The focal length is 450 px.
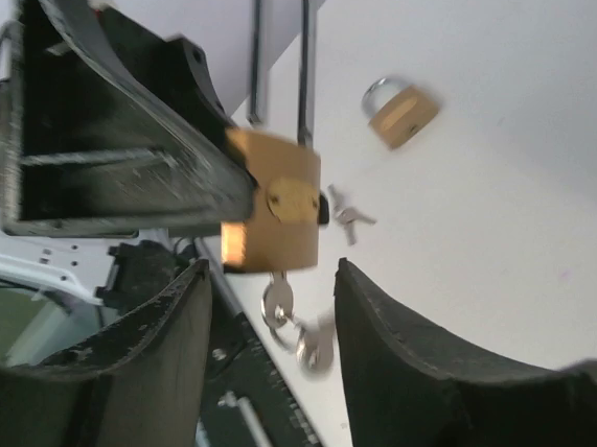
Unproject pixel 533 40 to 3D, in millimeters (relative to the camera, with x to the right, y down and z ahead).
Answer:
(240, -188, 466)

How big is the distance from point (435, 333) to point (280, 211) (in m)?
0.071

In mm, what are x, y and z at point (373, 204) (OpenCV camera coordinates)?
(83, -22, 505)

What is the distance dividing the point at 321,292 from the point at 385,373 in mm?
420

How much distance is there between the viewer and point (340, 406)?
1.427 feet

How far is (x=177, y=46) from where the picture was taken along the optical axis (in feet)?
0.725

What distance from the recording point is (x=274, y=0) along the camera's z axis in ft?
2.384

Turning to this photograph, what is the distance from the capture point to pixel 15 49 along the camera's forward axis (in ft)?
0.474

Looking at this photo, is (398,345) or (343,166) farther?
(343,166)

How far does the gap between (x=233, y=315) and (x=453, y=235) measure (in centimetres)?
27.7

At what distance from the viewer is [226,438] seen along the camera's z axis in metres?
0.493

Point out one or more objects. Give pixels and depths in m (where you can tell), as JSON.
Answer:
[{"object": "smaller brass padlock", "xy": [402, 114], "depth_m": 0.506}, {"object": "small silver key", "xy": [276, 300]}, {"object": "white table", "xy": [564, 175], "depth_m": 0.397}]

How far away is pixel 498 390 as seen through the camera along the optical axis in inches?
1.70

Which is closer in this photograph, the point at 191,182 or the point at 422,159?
the point at 191,182

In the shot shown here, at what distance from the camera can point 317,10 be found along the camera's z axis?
0.712m

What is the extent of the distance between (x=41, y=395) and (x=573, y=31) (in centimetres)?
53.7

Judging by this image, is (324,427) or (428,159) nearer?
(324,427)

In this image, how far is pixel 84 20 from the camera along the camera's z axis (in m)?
0.152
